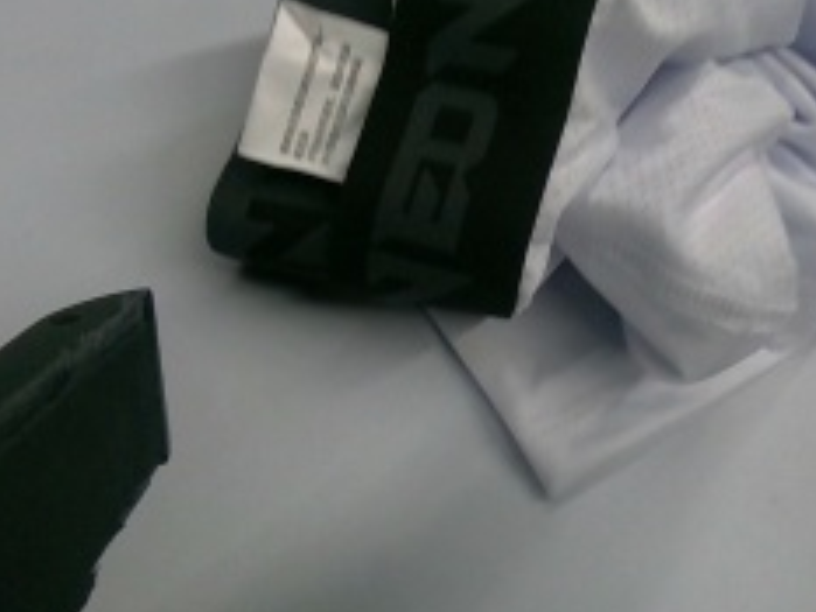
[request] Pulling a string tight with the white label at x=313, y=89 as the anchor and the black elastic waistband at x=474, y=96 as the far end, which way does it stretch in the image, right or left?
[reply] Right.
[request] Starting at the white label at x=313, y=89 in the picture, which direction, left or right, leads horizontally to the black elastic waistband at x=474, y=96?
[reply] Right.
